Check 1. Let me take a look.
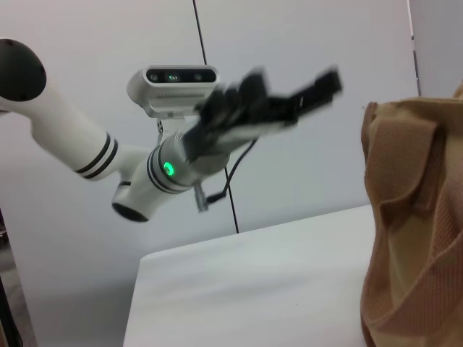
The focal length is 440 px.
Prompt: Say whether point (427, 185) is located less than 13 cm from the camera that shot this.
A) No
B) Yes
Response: A) No

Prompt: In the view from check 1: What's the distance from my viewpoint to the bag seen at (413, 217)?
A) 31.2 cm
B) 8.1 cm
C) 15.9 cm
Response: A) 31.2 cm

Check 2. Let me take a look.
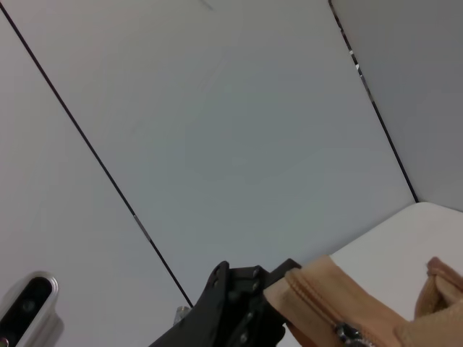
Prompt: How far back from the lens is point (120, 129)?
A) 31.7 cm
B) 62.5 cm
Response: B) 62.5 cm

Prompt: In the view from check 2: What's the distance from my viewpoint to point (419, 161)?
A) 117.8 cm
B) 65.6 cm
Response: B) 65.6 cm

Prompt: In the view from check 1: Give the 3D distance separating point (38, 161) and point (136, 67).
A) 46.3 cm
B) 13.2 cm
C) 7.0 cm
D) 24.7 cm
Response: D) 24.7 cm

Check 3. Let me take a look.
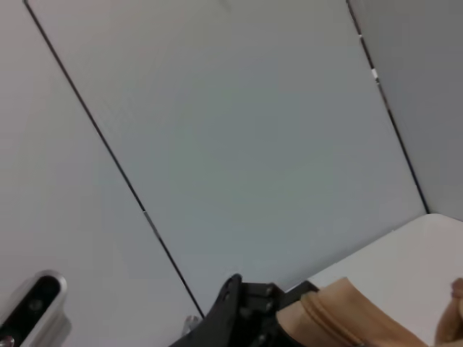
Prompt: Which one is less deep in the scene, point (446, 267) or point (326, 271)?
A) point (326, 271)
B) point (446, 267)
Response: B) point (446, 267)

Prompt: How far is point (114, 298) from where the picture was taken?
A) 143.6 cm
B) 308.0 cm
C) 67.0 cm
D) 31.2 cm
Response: C) 67.0 cm

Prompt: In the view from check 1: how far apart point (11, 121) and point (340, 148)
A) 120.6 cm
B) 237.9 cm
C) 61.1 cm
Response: C) 61.1 cm

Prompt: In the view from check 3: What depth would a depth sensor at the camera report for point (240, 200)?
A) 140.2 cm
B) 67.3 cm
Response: B) 67.3 cm

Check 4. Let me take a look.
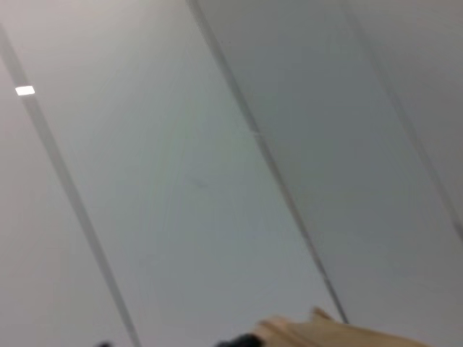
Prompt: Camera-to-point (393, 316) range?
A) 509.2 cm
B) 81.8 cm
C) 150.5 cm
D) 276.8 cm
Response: B) 81.8 cm

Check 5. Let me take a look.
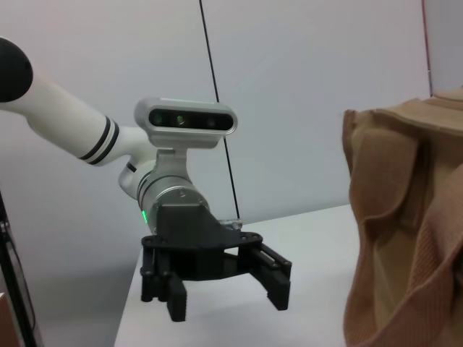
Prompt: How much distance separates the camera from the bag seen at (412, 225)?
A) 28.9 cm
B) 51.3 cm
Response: A) 28.9 cm

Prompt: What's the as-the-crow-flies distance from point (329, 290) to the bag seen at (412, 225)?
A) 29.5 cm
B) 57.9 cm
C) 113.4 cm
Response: A) 29.5 cm

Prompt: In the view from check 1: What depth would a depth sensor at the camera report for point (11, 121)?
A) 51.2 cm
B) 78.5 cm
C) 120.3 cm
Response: B) 78.5 cm

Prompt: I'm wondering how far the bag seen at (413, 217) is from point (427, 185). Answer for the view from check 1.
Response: 2.7 cm.

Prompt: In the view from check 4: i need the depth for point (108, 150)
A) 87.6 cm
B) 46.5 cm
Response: A) 87.6 cm

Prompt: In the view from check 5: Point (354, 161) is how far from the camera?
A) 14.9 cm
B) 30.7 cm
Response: B) 30.7 cm

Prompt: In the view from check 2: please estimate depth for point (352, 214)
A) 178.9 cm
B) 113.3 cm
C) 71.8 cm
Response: C) 71.8 cm

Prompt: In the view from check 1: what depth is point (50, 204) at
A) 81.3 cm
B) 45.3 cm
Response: A) 81.3 cm

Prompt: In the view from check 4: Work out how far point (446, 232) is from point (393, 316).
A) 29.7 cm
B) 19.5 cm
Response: B) 19.5 cm

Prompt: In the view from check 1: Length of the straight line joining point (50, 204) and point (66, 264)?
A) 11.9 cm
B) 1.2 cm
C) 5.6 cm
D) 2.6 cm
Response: A) 11.9 cm

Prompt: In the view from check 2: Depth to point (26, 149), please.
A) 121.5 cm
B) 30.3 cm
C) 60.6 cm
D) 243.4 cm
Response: C) 60.6 cm

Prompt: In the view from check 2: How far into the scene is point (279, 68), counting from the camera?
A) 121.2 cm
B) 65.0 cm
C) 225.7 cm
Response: B) 65.0 cm

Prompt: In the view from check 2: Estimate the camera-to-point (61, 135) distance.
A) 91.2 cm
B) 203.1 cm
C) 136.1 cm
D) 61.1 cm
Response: D) 61.1 cm

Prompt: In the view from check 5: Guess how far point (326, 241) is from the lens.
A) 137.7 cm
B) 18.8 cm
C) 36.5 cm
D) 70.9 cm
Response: D) 70.9 cm

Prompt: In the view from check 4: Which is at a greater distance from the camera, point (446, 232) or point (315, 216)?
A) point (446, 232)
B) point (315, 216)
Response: B) point (315, 216)

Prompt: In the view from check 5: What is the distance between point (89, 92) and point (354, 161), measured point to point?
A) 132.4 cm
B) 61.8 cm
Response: B) 61.8 cm

